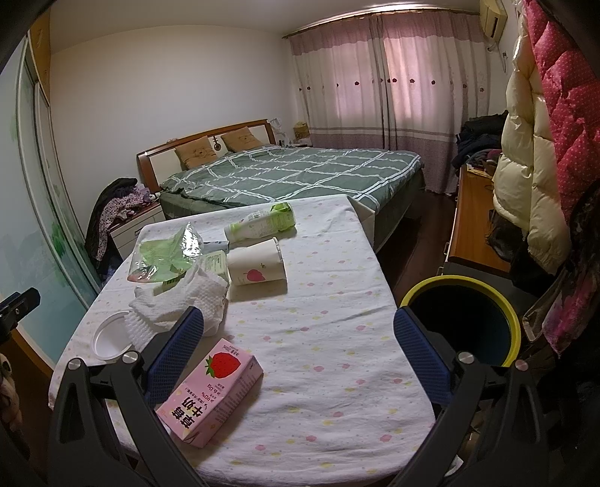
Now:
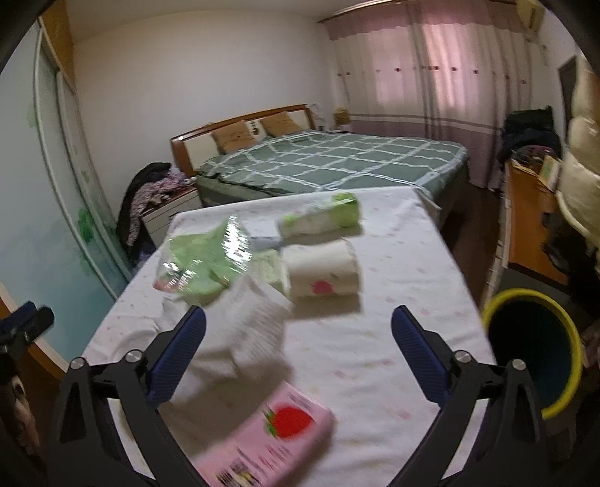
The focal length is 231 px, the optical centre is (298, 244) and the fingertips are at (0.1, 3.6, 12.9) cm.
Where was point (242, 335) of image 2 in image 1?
[190, 301]
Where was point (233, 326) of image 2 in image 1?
[184, 297]
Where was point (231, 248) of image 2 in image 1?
[186, 247]
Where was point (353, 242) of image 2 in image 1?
[285, 242]
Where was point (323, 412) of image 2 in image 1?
[249, 357]
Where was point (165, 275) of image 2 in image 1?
[136, 270]
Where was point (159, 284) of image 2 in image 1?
[132, 277]
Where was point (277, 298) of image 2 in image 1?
[217, 279]
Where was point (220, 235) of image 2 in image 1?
[178, 239]
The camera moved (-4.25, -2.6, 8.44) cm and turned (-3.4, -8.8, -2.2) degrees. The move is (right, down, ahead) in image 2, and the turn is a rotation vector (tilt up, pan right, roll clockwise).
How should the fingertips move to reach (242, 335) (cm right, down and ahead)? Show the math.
Match in image 1: (190, 301)
Lens distortion: noticeable, but triangulation still works here
Without the rotation = (190, 301) rotated by (3.4, 8.8, 2.2) degrees = (230, 281)
Shift in y = 281 - 335 = -54 px
Pixels from centre = 281 - 244 = 37 px
Depth = (focal length * move down - pixels from centre * move ahead) / shift = (231 * (-2.6) - 37 * 8.44) / (-54) = (-600.6 - 312.28) / (-54) = -912.88 / (-54) = 16.9 cm
Right of the camera: about -4.4 cm
Down from the camera: about 7.2 cm
Offset = (right, down, depth) - fingertips = (-4.4, 7.2, 16.9) - (0.1, 3.6, 12.9) = (-4.5, 3.6, 4.0) cm
If I closed now, would that point be between the fingertips? no
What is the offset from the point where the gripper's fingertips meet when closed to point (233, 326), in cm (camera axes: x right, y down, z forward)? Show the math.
Match in image 1: (184, 297)
Lens distortion: noticeable, but triangulation still works here
Without the rotation = (184, 297) rotated by (3.4, 8.8, 2.2) degrees = (225, 277)
Shift in y = 277 - 326 = -49 px
Pixels from centre = 277 - 244 = 33 px
Depth = (focal length * move down - pixels from centre * move ahead) / shift = (231 * (-2.6) - 33 * 8.44) / (-49) = (-600.6 - 278.52) / (-49) = -879.12 / (-49) = 17.9 cm
Right of the camera: about -5.4 cm
Down from the camera: about 6.9 cm
Offset = (right, down, depth) - fingertips = (-5.4, 6.9, 17.9) - (0.1, 3.6, 12.9) = (-5.5, 3.3, 5.0) cm
If I closed now, would that point be between the fingertips? no
